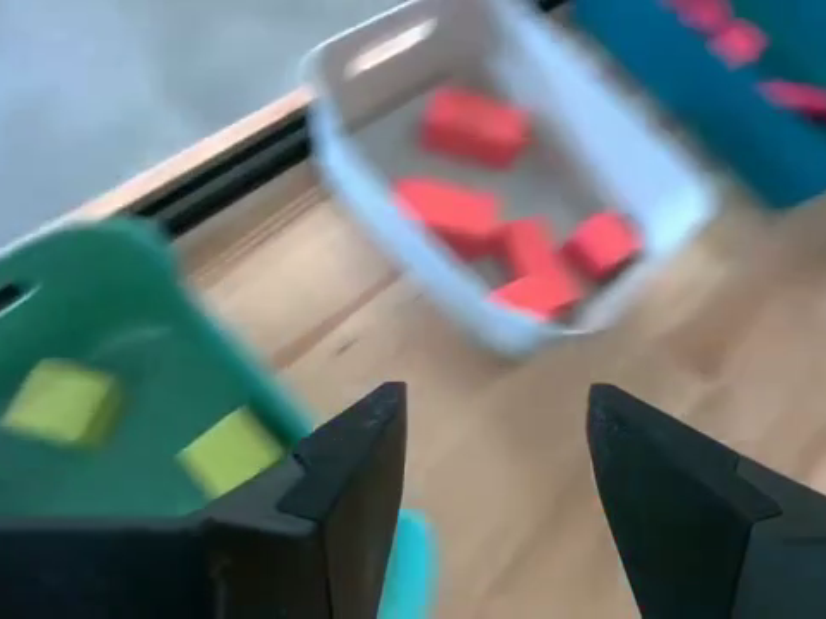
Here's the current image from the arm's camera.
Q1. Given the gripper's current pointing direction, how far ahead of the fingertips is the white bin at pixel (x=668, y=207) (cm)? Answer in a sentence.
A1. Only counting the approach direction, the white bin at pixel (x=668, y=207) is forward of the fingertip plane by 22.6 cm.

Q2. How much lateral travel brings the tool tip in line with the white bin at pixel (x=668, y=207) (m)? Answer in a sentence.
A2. The lateral move that lines the hand up with the white bin at pixel (x=668, y=207) is 0.111 m to the right.

